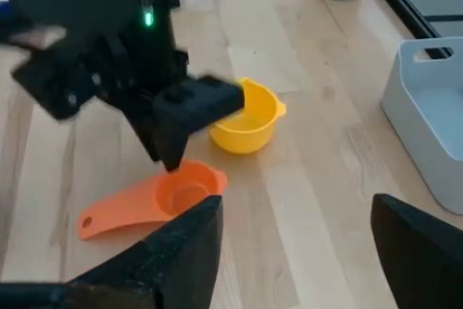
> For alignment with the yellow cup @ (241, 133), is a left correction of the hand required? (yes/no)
Yes.
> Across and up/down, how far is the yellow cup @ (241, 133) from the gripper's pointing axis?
32 millimetres left, 56 millimetres down.
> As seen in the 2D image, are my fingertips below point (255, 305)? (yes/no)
No.
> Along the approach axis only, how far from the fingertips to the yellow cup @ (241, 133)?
242 millimetres.
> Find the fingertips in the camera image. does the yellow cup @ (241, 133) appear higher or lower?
Higher.
